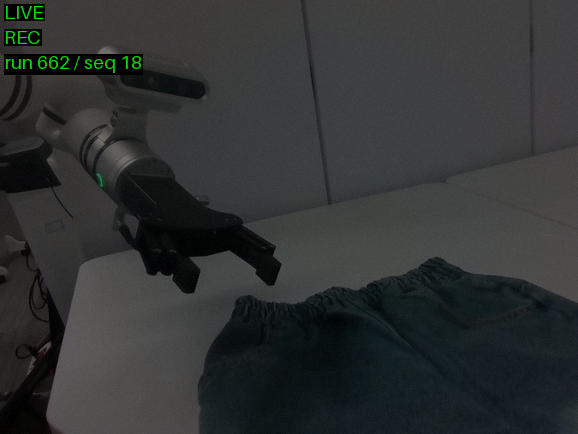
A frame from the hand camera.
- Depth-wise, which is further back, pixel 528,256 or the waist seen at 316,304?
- Pixel 528,256
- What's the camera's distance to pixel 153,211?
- 425 mm
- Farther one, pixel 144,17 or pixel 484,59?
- Pixel 484,59
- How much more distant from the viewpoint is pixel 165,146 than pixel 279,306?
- 307 mm
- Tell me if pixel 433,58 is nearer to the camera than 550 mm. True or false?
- False
